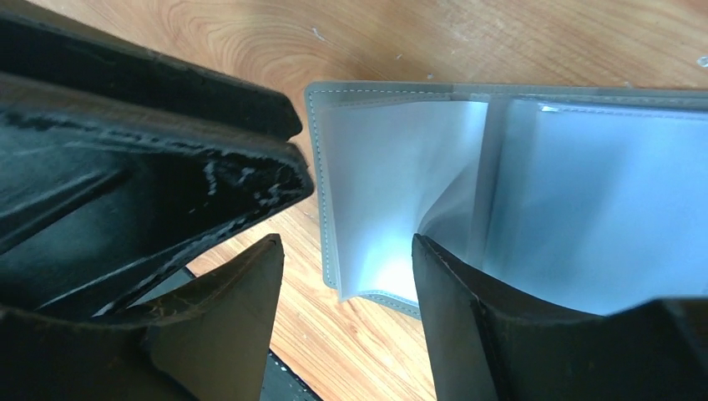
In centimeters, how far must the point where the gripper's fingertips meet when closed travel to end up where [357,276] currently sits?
3.5

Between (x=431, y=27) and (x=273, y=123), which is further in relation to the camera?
(x=431, y=27)

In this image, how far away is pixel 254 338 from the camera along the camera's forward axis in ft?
0.332

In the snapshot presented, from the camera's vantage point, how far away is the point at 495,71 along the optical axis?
122 millimetres

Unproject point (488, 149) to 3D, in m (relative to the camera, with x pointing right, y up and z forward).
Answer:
(0.049, 0.017, 0.126)

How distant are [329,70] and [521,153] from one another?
0.084 meters

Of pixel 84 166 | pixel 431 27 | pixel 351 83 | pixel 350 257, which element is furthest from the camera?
pixel 350 257

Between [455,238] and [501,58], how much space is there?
0.067 m

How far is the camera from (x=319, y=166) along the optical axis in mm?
167

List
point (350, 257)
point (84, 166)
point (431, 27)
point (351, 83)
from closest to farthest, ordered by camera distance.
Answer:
1. point (84, 166)
2. point (431, 27)
3. point (351, 83)
4. point (350, 257)

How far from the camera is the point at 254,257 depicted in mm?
110

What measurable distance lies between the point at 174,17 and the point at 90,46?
0.446ft

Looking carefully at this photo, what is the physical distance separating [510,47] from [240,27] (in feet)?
0.399

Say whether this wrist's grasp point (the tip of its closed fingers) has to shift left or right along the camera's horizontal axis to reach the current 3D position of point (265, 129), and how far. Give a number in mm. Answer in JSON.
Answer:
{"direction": "left", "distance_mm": 17}

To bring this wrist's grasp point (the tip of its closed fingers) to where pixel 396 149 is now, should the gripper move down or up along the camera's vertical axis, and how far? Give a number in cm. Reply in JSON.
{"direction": "up", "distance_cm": 3.8}

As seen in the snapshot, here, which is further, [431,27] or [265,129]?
[431,27]

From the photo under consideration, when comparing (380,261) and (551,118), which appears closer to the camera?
(551,118)

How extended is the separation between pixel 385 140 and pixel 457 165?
0.030 m

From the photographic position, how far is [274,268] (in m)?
0.124

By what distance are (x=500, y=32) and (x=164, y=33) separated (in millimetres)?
176

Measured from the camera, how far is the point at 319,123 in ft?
0.512

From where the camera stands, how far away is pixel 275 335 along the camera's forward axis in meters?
0.241

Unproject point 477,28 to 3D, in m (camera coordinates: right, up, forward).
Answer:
(0.043, 0.057, 0.120)

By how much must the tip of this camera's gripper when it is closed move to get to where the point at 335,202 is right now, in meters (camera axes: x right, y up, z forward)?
(-0.001, 0.016, 0.015)

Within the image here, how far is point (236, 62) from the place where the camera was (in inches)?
6.98

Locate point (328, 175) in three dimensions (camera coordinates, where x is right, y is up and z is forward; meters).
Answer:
(-0.010, 0.010, 0.161)

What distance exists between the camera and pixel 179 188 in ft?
0.228
